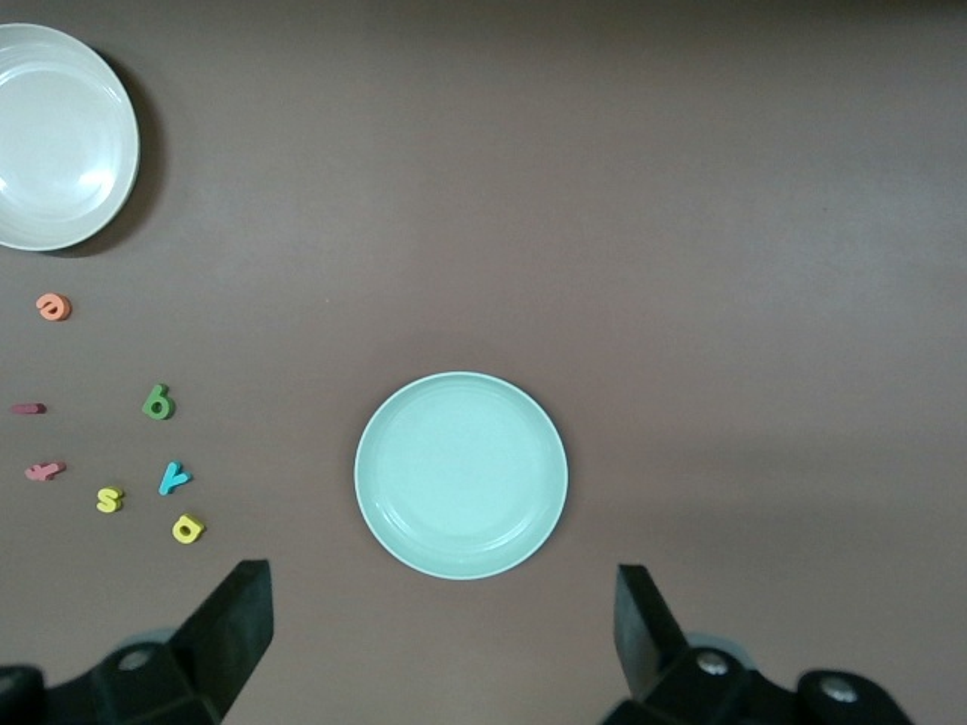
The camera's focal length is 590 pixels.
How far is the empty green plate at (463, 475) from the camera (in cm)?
54.9
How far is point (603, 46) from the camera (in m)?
0.524
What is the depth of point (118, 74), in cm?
54.1
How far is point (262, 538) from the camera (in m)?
0.579
